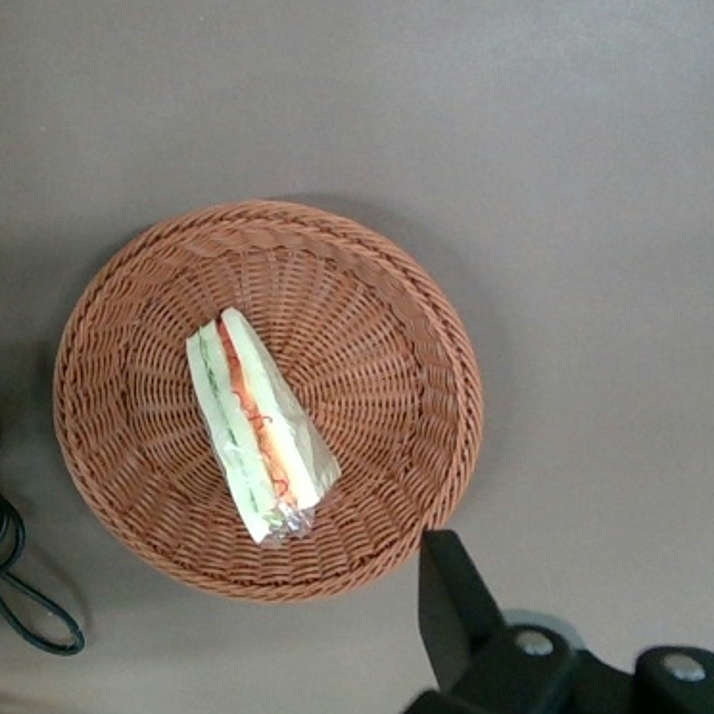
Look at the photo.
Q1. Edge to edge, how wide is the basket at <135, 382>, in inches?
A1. 11.4 in

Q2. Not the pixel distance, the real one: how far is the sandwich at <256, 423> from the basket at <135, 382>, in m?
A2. 0.127 m

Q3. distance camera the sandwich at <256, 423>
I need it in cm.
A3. 46.7 cm

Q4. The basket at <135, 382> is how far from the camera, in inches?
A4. 21.7 in

